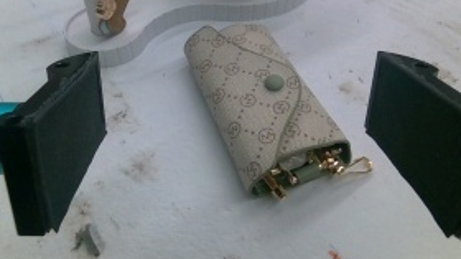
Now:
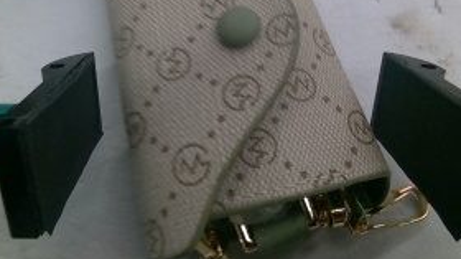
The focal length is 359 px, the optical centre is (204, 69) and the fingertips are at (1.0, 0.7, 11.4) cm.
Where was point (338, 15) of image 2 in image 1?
[312, 85]
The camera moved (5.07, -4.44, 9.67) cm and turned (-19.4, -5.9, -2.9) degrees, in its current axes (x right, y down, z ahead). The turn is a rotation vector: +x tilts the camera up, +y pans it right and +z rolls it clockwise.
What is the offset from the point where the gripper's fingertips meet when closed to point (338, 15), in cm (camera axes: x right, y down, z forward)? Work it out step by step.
Match in image 1: (312, 85)
Lens distortion: small
Without the rotation = (312, 85) rotated by (19.4, 5.9, 2.9) degrees = (362, -35)
Shift in y = -35 - 15 = -50 px
Pixels from centre = -35 - 69 = -104 px
Depth = (focal length * move down - pixels from centre * move ahead) / shift = (359 * (-4.44) - (-104) * 9.67) / (-50) = (-1593.96 - (-1005.68)) / (-50) = -588.28 / (-50) = 11.8 cm
Right of the camera = (x - centre x) * depth / focal length = (338 - 204) * 11.8 / 359 = 4.4 cm
Down from the camera = (y - centre y) * depth / focal length = (15 - 69) * 11.8 / 359 = -1.8 cm
Offset = (right, down, depth) - fingertips = (4.4, -1.8, 11.8) - (1.0, 0.7, 11.4) = (3.4, -2.5, 0.4) cm
Would closing now pinch that exact spot? no
